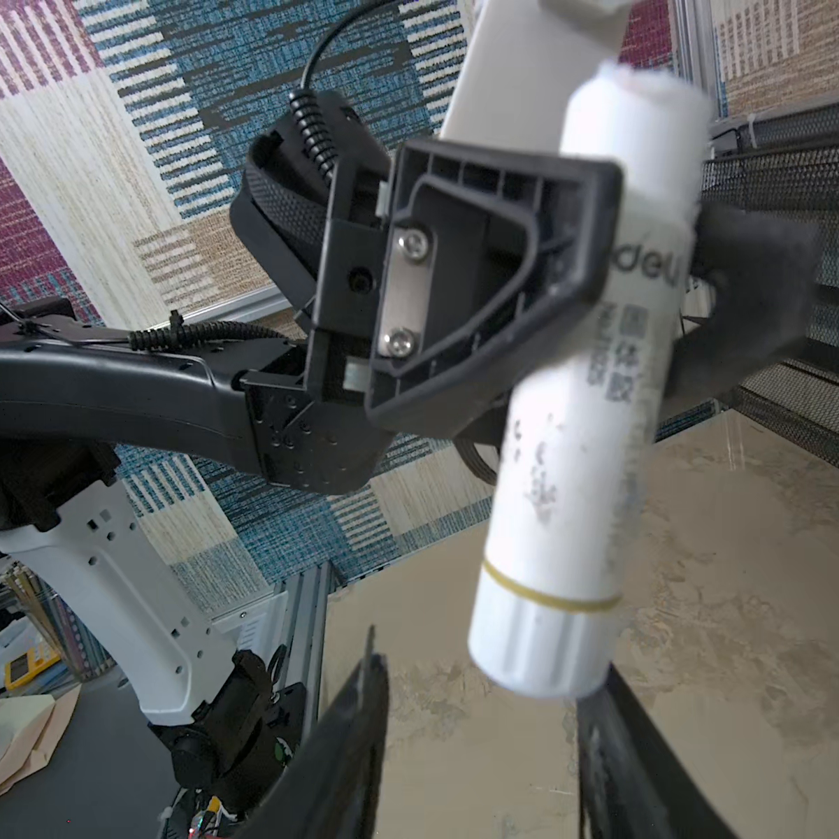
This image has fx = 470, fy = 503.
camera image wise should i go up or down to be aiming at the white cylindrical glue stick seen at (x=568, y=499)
Up

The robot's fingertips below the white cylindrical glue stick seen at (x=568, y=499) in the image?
Yes

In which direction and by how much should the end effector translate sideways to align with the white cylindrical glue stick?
1.4 centimeters right

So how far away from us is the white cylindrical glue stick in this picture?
7.0 centimeters

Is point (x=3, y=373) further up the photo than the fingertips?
Yes

